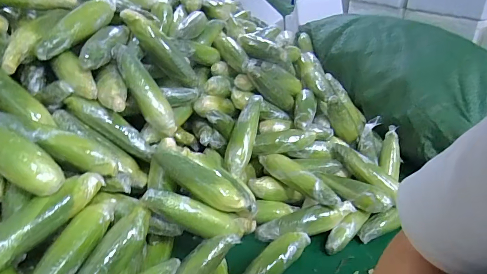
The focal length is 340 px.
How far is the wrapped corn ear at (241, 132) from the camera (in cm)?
88.0
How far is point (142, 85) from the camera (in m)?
0.769
